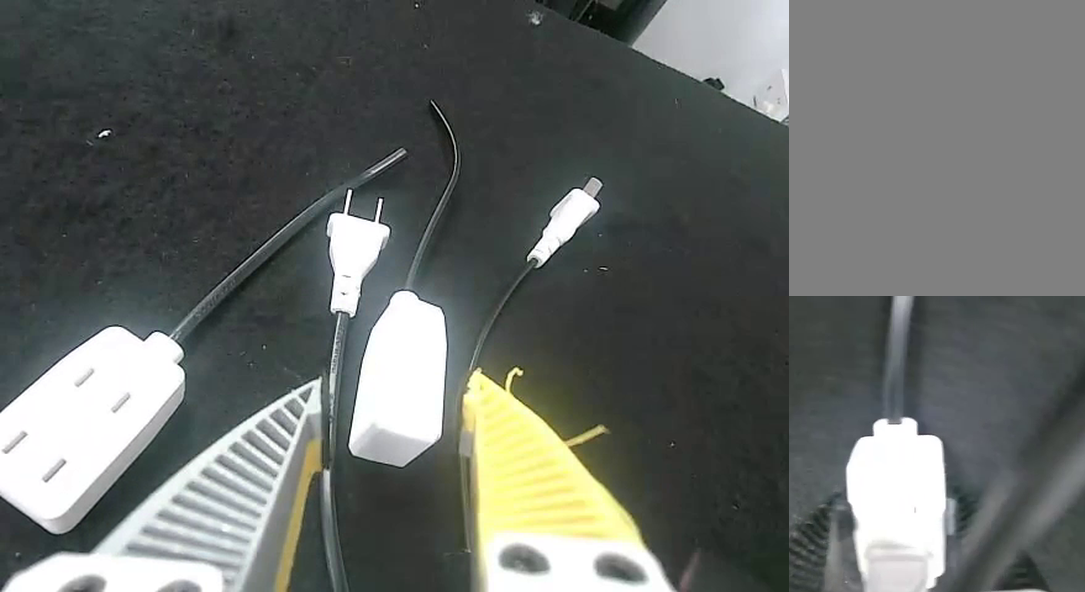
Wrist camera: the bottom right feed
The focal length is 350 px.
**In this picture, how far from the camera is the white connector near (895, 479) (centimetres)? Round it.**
11 centimetres.

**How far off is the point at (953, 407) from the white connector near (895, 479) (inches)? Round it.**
1 inch.

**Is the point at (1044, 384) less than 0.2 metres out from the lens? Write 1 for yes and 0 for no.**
1

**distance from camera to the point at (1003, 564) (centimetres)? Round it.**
9 centimetres.

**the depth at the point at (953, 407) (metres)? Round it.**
0.11 metres.

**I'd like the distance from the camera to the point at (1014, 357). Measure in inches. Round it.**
4 inches.

